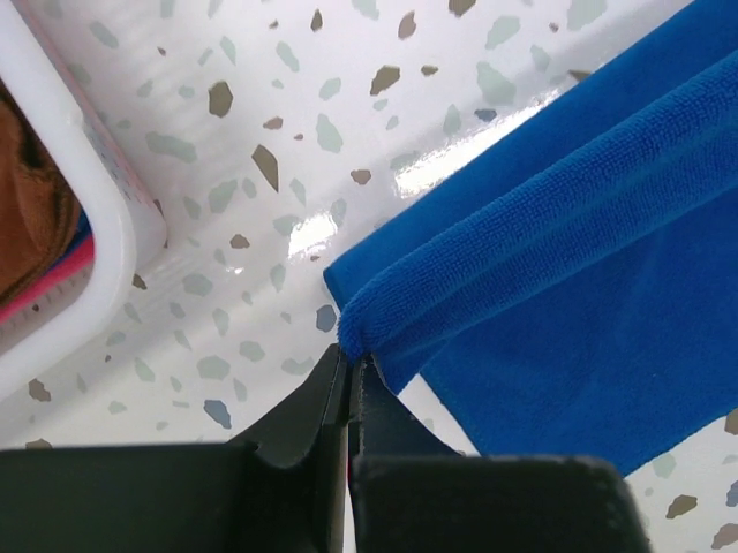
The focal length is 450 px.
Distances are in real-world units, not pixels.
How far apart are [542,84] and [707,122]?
4.15 inches

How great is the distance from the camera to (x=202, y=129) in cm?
25.0

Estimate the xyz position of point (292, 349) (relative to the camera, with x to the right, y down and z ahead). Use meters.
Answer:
(-0.049, 0.040, 0.261)

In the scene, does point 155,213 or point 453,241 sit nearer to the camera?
point 453,241

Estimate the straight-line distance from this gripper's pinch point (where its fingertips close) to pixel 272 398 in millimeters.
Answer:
136

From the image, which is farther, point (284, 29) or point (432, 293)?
point (284, 29)

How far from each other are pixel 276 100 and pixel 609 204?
0.590 feet

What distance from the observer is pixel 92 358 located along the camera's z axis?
27.2 cm

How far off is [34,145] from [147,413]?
168 millimetres

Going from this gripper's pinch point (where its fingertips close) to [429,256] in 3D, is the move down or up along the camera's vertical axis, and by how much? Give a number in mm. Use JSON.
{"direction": "up", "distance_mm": 32}

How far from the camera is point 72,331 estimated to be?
157 millimetres

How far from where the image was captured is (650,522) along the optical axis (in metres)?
0.255

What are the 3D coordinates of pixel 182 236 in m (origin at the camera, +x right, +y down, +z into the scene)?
(-0.112, -0.025, 0.258)

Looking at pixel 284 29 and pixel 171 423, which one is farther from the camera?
pixel 171 423

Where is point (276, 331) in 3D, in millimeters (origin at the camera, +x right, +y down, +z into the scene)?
(-58, 30, 260)

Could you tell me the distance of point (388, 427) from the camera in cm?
8.2

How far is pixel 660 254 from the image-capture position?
0.227 m

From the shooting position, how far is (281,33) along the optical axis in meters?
0.240

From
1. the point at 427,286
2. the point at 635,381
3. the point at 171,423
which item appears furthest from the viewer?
the point at 171,423

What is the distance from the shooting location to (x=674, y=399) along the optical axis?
23.6 cm

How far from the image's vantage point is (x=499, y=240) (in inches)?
5.55

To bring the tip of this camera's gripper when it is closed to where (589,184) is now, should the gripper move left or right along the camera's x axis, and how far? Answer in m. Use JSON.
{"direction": "right", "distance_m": 0.076}

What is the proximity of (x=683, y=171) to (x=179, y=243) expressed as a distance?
24.3 cm

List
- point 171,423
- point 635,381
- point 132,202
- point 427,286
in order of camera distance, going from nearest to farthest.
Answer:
1. point 427,286
2. point 132,202
3. point 635,381
4. point 171,423

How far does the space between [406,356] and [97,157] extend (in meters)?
0.125

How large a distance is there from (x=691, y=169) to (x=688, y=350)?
128mm

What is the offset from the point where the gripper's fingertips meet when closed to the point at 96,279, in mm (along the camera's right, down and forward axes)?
(-88, -25, 5)
